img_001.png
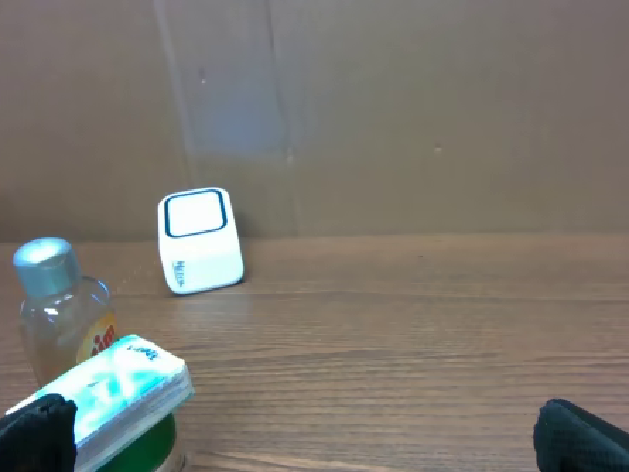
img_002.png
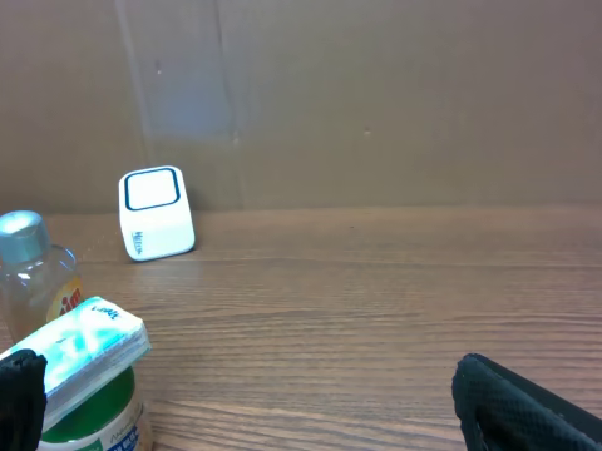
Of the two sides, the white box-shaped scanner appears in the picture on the left.
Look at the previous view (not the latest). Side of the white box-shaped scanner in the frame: left.
